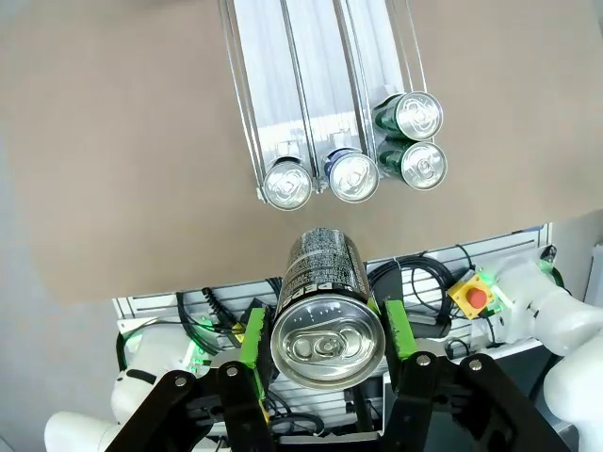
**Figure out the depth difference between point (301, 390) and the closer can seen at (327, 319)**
24.5 in.

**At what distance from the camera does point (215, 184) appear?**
19.1 in.

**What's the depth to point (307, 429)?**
30.9 in.

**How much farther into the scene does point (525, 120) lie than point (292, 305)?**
12.8 in.

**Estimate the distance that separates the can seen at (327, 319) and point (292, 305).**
0.6 in.

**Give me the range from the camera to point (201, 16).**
16.2 in.

